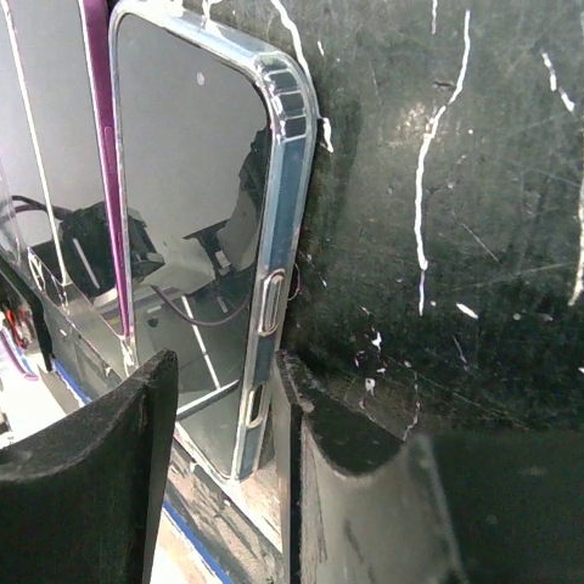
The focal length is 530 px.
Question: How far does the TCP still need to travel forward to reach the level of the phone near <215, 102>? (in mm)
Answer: I'd say 28 millimetres.

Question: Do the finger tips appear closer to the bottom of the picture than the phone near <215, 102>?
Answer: Yes.

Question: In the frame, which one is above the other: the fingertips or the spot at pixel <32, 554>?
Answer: In the frame, the fingertips are above the spot at pixel <32, 554>.

